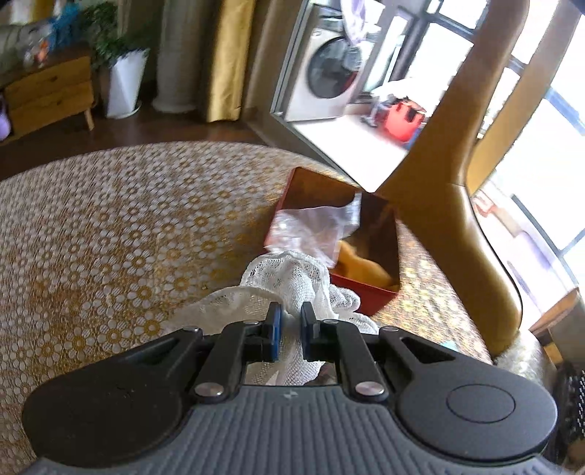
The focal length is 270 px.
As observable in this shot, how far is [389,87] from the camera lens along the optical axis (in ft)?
6.657

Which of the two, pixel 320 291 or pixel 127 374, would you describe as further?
pixel 320 291

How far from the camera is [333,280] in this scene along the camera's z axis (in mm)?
308

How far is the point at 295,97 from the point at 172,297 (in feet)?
5.096

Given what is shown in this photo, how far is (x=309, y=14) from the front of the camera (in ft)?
3.474

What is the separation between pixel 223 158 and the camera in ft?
1.560

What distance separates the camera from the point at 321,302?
0.145m

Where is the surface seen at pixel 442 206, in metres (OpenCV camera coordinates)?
(0.401, -0.095, 0.635)

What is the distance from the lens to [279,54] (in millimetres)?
1152

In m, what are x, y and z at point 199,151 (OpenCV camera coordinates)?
(-0.167, -0.170, 0.471)

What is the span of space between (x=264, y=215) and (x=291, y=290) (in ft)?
0.933

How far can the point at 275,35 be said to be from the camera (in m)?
1.079

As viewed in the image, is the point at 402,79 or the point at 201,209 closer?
the point at 201,209

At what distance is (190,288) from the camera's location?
0.314 m

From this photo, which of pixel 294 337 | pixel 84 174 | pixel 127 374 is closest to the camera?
pixel 127 374

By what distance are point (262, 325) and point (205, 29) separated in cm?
151.0

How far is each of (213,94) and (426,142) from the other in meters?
1.097

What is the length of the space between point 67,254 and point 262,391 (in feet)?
1.215

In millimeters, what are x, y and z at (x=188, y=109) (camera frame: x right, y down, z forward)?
(-594, -783, 1399)

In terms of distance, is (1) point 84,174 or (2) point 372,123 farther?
(2) point 372,123

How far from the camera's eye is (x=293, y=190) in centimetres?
43.8

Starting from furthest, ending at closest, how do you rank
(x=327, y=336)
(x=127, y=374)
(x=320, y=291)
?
(x=320, y=291)
(x=327, y=336)
(x=127, y=374)

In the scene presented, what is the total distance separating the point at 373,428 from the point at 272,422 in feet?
0.073
